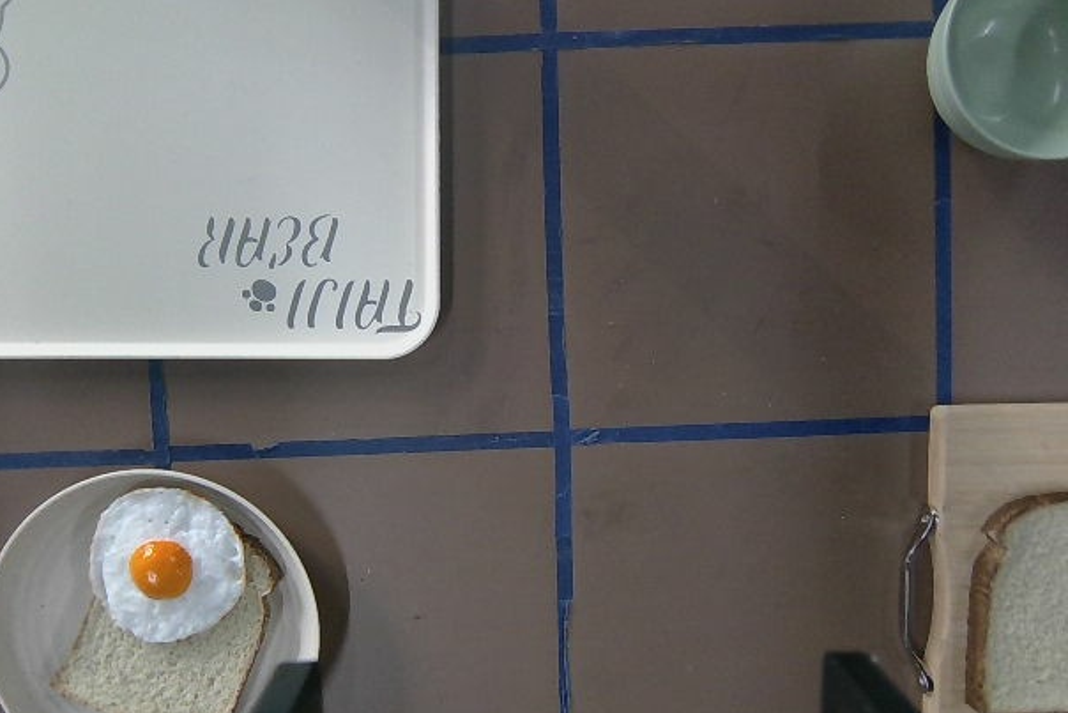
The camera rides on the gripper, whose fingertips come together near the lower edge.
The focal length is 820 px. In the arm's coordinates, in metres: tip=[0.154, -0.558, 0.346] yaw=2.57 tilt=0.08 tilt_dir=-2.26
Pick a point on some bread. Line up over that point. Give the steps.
Bread: pixel (1019, 581)
Going straight down, the gripper lands at: (523, 467)
Gap right in the image ~ 0.294 m
Gap up in the image ~ -0.073 m
Image right, in the arm's axes = (cos(yaw), sin(yaw)) = (cos(2.57), sin(2.57)) = (-0.841, 0.541)
Image up, in the arm's axes = (-sin(yaw), cos(yaw)) = (-0.541, -0.841)
Move = gap right * image right + gap up * image up = 0.294 * (-0.841, 0.541) + (-0.073) * (-0.541, -0.841) = (-0.208, 0.220) m
Goal = tip + move = (0.154, -0.558) + (-0.208, 0.220) = (-0.054, -0.338) m
Distance to move = sqrt((-0.208)**2 + 0.220**2) = 0.303 m
Lined up before moving (within 0.02 m)? 0.303 >= 0.02, so no
